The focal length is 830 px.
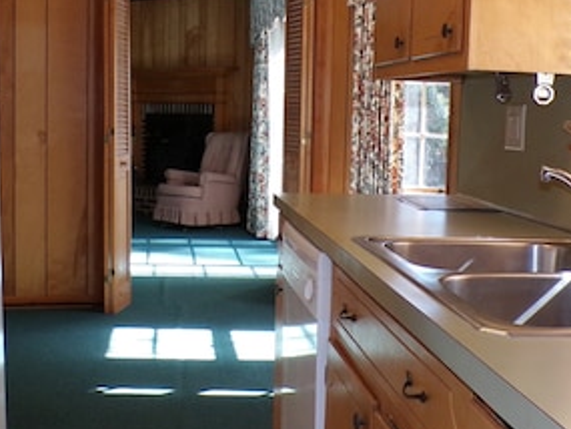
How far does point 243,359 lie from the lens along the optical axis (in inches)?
155

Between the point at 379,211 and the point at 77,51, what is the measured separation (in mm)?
2966

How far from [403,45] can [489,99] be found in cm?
37

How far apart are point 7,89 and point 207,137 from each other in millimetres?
3931

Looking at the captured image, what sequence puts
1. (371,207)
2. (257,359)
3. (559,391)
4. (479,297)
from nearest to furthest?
(559,391) → (479,297) → (371,207) → (257,359)

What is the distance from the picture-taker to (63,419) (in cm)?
323

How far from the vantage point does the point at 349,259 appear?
64.6 inches

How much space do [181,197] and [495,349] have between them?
7.16m

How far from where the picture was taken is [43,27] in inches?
187

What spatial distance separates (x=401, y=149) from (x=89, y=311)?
2.00 meters

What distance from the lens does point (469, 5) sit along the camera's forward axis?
6.20 ft

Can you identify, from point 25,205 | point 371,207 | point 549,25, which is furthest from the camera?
point 25,205

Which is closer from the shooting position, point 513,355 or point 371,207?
point 513,355

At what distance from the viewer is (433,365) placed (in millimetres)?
1171

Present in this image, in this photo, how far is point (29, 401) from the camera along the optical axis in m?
3.41

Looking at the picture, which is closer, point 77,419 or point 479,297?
point 479,297

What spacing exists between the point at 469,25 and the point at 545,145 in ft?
1.55

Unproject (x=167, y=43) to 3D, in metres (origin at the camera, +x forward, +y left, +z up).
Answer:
(8.97, 1.28, 1.87)

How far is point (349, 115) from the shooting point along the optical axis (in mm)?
4832

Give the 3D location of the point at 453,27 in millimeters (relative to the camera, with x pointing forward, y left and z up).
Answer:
(1966, -410, 456)

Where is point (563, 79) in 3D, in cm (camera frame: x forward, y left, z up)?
(208, -72, 35)

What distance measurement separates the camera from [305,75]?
15.7 feet
